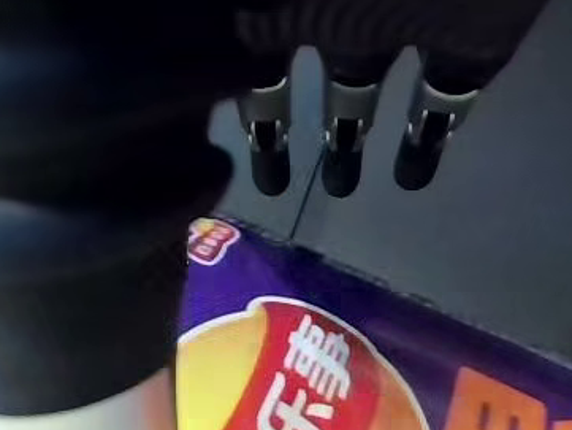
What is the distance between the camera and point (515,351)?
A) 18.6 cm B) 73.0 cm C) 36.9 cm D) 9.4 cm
D
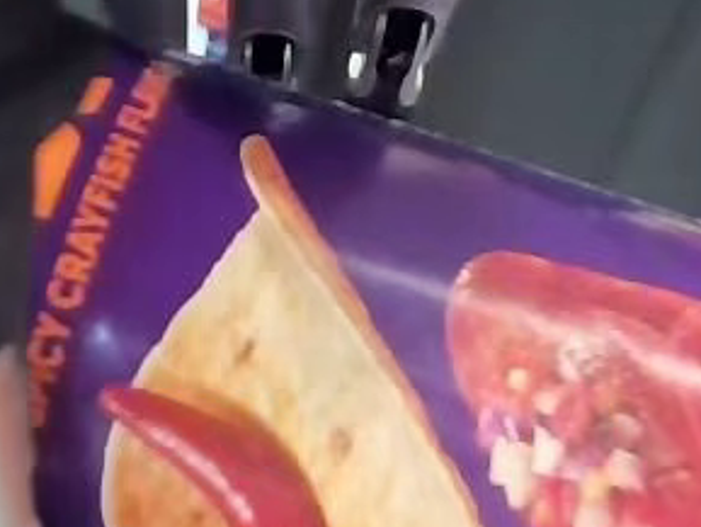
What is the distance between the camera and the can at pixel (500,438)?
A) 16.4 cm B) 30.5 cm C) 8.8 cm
C
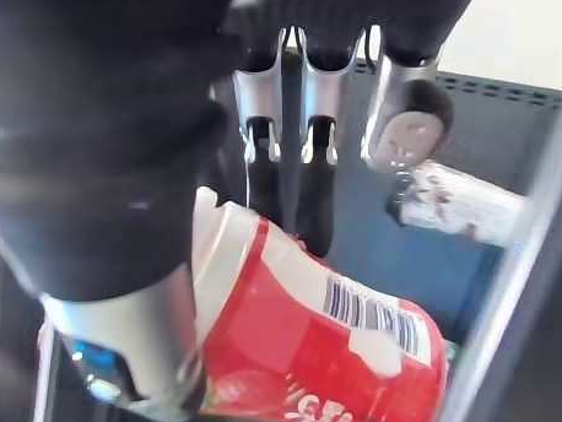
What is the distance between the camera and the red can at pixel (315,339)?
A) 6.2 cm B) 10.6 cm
B
